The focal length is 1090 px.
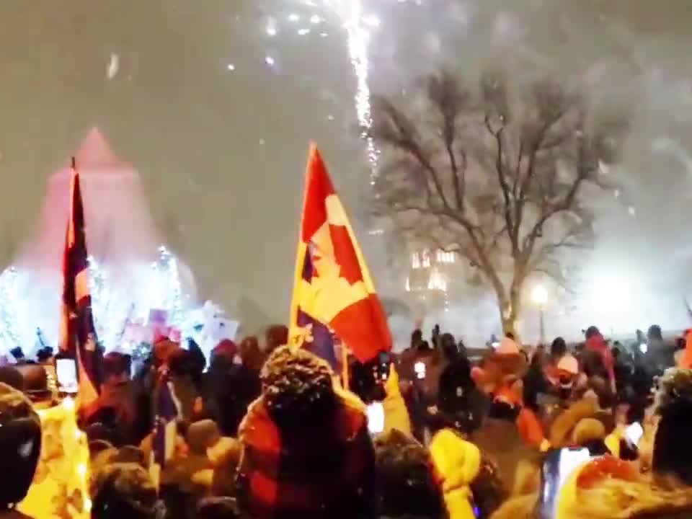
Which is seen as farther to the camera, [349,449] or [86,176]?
[86,176]

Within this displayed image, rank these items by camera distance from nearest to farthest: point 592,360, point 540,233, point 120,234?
1. point 592,360
2. point 540,233
3. point 120,234

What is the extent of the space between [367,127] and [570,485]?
25403 mm

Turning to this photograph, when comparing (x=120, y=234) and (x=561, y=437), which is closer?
(x=561, y=437)

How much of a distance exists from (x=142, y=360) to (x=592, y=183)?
17537 mm

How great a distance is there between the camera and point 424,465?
353 cm

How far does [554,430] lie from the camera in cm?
551

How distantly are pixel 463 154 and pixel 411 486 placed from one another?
24484mm

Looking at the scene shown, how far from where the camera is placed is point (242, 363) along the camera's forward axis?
8694 millimetres

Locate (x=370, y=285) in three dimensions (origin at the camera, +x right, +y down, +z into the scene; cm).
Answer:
(11, 12, 514)

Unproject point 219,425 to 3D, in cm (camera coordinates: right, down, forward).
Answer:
(-95, 125, 818)

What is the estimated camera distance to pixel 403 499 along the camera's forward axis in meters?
3.47

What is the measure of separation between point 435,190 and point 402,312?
141 inches

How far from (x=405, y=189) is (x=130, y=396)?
20583mm

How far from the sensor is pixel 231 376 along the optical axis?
336 inches

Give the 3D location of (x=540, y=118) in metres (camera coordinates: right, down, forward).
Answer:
(4.75, -3.44, 26.83)

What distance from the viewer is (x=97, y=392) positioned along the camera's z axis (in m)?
6.40

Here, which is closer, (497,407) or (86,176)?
(497,407)

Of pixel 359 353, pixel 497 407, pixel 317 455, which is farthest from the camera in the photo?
pixel 497 407

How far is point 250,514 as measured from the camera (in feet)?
10.2

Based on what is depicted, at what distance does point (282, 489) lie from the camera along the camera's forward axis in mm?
3023

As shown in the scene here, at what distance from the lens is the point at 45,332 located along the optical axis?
31.4 m

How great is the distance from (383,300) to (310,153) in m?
22.3
